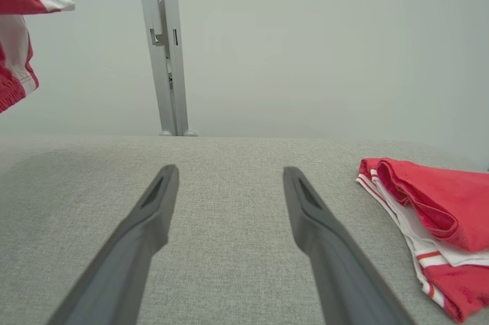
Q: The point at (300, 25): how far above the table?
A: 13.0 centimeters
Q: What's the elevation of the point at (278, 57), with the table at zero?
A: 5.9 centimeters
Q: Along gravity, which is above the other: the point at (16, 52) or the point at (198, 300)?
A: the point at (16, 52)
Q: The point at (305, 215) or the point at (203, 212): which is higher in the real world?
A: the point at (305, 215)
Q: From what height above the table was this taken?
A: 19.2 centimeters
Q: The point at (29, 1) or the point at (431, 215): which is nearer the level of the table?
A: the point at (431, 215)
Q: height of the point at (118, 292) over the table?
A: 13.4 centimeters
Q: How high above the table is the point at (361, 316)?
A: 13.4 centimeters
